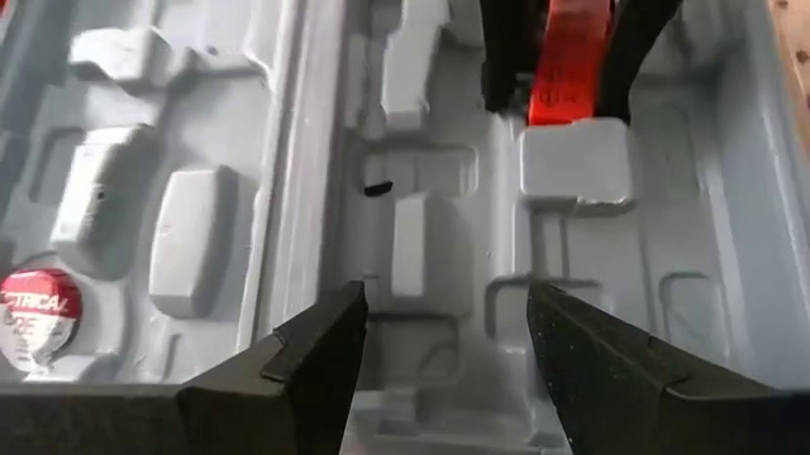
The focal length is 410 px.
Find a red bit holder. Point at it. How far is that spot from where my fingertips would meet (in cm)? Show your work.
Where the fingertips would meet: pixel (446, 302), depth ≈ 11.0 cm
Red bit holder: pixel (566, 76), depth ≈ 11.6 cm
Ahead = object depth − fingertip depth = 11.6 − 11.0 = 0.6 cm
Right of the fingertips ≈ 3.5 cm
Down from the fingertips ≈ -6.3 cm
Straight-line distance = √(ahead² + right² + down²) = √(0.6² + 3.5² + (-6.3)²) = 7.2 cm
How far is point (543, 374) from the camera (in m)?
0.096
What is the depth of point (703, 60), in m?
0.118
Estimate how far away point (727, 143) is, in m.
0.111
